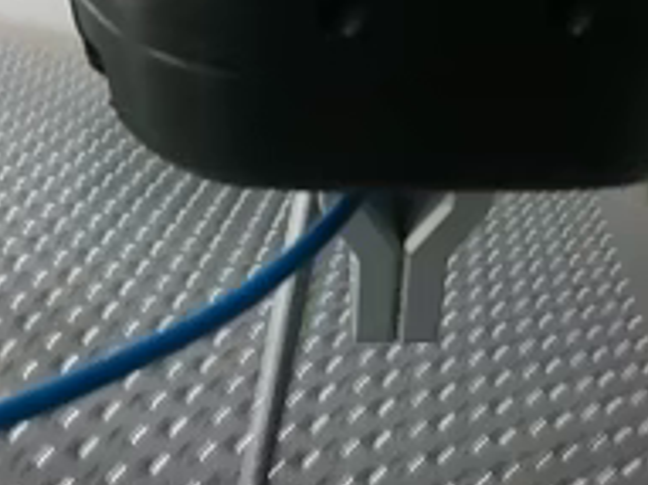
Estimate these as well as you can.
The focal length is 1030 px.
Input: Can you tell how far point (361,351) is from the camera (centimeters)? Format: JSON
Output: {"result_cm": 36.6}
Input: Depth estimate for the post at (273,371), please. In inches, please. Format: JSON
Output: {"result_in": 9.8}
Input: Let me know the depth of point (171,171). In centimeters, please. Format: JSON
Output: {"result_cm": 49.9}
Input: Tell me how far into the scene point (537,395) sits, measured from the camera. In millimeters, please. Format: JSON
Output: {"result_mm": 363}
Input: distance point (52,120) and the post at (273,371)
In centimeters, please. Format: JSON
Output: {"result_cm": 32.6}
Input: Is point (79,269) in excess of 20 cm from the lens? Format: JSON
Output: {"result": true}
